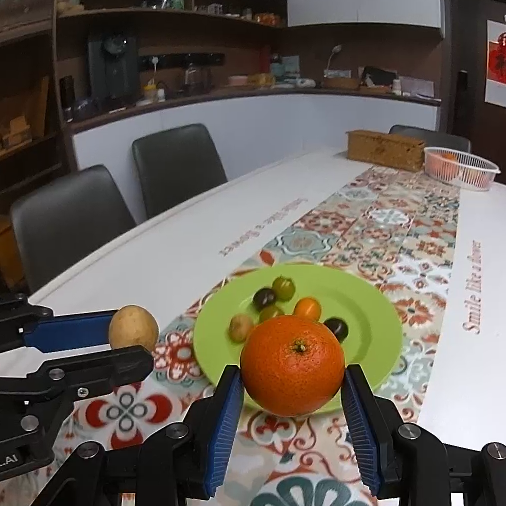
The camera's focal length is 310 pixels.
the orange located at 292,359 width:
38 millimetres.
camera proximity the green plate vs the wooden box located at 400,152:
The green plate.
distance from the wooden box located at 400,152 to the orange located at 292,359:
978 millimetres.
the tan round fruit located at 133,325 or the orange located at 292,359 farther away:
The tan round fruit.
